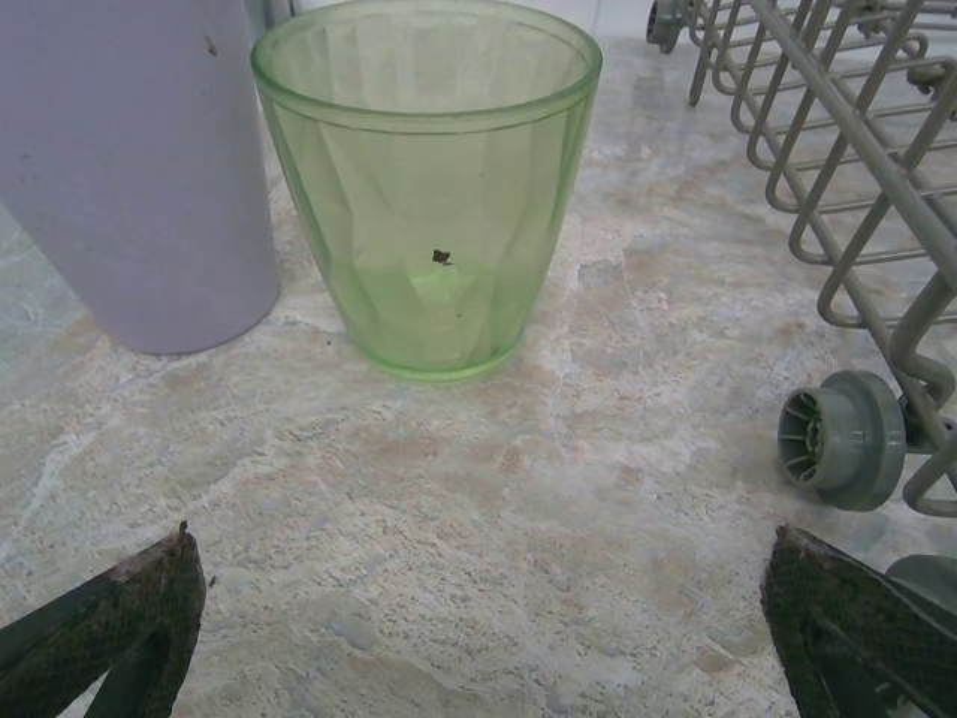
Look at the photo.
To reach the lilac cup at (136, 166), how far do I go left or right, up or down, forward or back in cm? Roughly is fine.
Roughly 8 centimetres to the left, 5 centimetres up and 8 centimetres forward.
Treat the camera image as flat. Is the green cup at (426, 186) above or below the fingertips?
In the camera image, the green cup at (426, 186) is above the fingertips.
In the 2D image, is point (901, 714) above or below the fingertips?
In the 2D image, point (901, 714) is below the fingertips.
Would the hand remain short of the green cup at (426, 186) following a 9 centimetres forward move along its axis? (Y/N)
N.
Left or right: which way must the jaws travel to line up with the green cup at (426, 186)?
Should be left.
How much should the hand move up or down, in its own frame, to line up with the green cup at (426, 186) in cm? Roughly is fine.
Moving 5 centimetres up aligns it.
